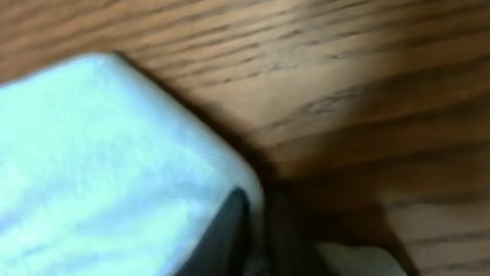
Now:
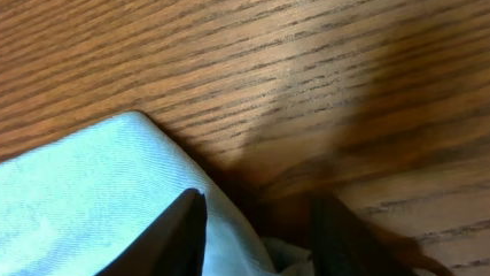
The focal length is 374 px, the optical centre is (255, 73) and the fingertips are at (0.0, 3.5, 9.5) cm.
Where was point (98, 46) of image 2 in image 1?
out of view
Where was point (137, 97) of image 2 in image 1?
[129, 11]
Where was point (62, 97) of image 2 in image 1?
[42, 9]
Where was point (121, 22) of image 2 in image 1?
out of view
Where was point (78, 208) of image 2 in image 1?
[50, 156]
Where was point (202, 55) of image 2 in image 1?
out of view
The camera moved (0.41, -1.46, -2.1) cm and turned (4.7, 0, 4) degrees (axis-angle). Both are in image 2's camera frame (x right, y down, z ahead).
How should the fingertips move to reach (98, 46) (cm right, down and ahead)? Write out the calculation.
Same point in image 1: out of view, so can't triangulate
Depth by eye ≈ 13.2 cm
Right of the camera = (x - centre x) · depth / focal length = (98 - 255) · 13.2 / 374 = -5.5 cm
Down from the camera = (y - centre y) · depth / focal length = (46 - 73) · 13.2 / 374 = -1.0 cm
Offset = (right, down, depth) - fingertips = (-5.5, -1.0, 13.2) - (0.0, 3.5, 9.5) = (-5.5, -4.5, 3.7) cm
Between the fingers? no
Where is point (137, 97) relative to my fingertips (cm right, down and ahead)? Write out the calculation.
Same point in image 1: (129, 11)
Lens distortion: small
With the camera's turn undone = (129, 11) rotated by (-4.7, 0, -4) degrees = (127, 51)
Disparity in y = 51 - 97 = -46 px
Pixels from centre = 51 - 73 = -22 px
Depth = (focal length · move down - pixels from centre · move ahead) / disparity = (374 · (-1.46) - (-22) · (-2.1)) / (-46) = (-546.04 - 46.2) / (-46) = -592.24 / (-46) = 12.9 cm
Right of the camera = (x - centre x) · depth / focal length = (137 - 255) · 12.9 / 374 = -4.1 cm
Down from the camera = (y - centre y) · depth / focal length = (97 - 73) · 12.9 / 374 = 0.8 cm
Offset = (right, down, depth) - fingertips = (-4.1, 0.8, 12.9) - (0.0, 3.5, 9.5) = (-4.1, -2.7, 3.4) cm
Between the fingers? no
